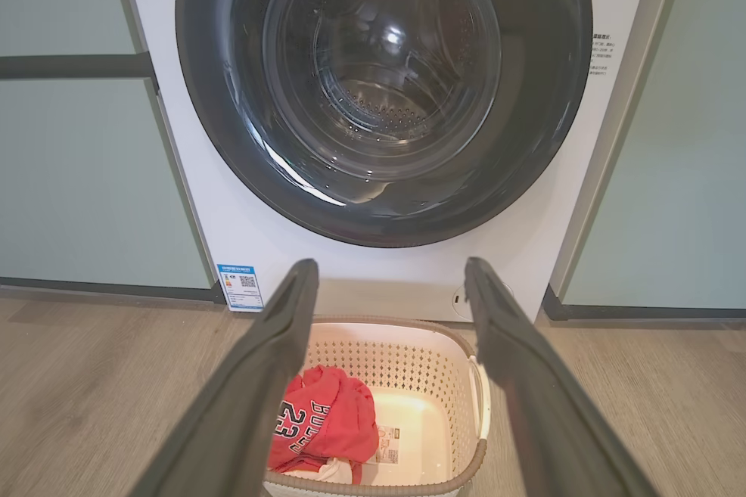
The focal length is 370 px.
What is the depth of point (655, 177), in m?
0.542
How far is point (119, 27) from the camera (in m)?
0.452
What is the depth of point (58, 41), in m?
0.462
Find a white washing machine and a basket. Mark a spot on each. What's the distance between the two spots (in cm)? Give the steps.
White washing machine: at (386, 89), depth ≈ 49.9 cm
Basket: at (409, 358), depth ≈ 58.4 cm
Gap across the image ≈ 39.2 cm
Depth gap = 58.4 - 49.9 = 8.5 cm
Total distance = √(gap across the image² + depth gap²) = √(39.2² + 8.5²) = 40.1 cm
